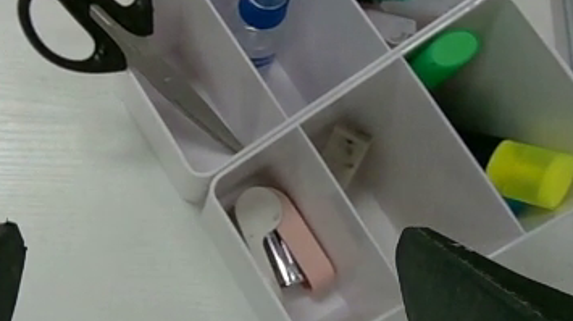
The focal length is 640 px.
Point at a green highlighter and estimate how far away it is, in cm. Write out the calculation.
Position in the image: (449, 52)
Endpoints: (418, 76), (472, 34)
Size in the image = sqrt((472 - 418)^2 + (76 - 34)^2) = 68 px
True size ≈ 2.9 cm
Depth = focal length * true size / size in the image = 640 * 2.9 / 68 = 27.3 cm
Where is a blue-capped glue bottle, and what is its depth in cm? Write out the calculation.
Position in the image: (263, 4)
Endpoints: (240, 2), (285, 12)
Size in the image = sqrt((285 - 240)^2 + (12 - 2)^2) = 46 px
True size ≈ 2.1 cm
Depth = focal length * true size / size in the image = 640 * 2.1 / 46 = 29.2 cm
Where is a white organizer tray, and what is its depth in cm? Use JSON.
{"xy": [338, 65], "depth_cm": 32.6}
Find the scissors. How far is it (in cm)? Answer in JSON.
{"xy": [120, 28], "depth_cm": 30.4}
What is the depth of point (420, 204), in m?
0.329
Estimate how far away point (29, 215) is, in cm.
35.8
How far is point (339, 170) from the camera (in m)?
0.342
